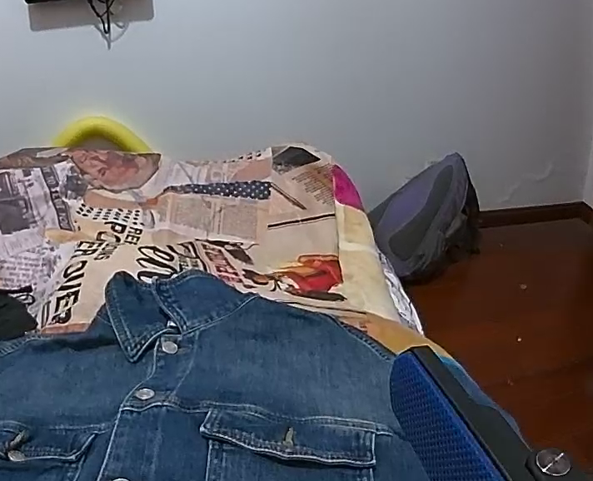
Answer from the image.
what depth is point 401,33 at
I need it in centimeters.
163.8 cm
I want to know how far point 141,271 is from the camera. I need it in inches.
24.1 in
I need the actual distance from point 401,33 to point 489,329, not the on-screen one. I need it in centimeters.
99.1 cm
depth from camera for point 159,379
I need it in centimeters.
44.6 cm
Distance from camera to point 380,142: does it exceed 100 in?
nope
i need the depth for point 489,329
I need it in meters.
1.451 m
